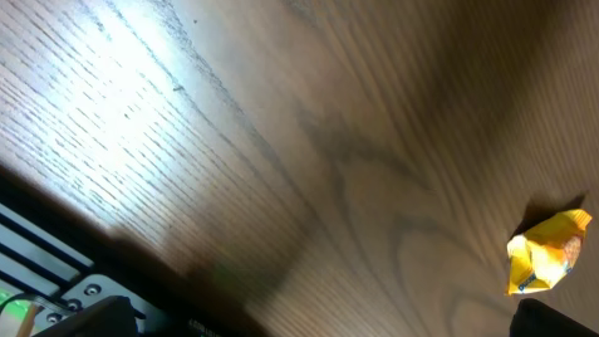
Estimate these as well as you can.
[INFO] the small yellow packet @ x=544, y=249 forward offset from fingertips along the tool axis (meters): 0.196
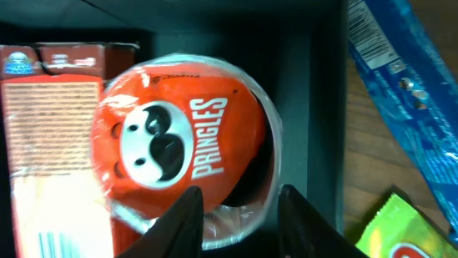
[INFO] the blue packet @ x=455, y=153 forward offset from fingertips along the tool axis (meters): 0.055
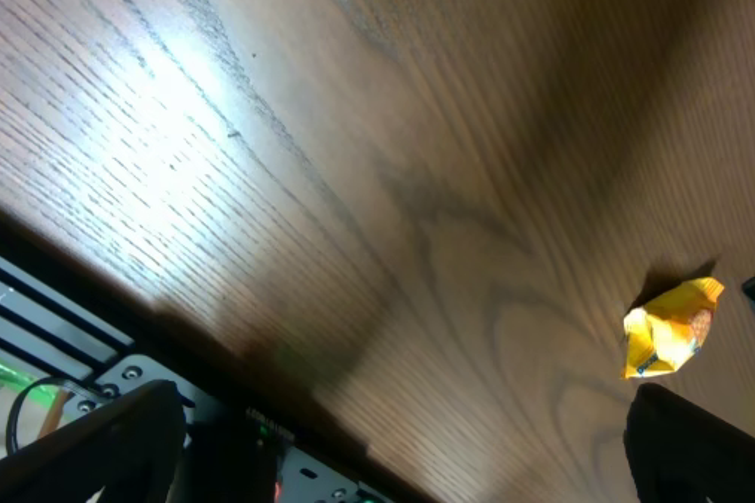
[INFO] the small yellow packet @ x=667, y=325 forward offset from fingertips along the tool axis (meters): 0.189
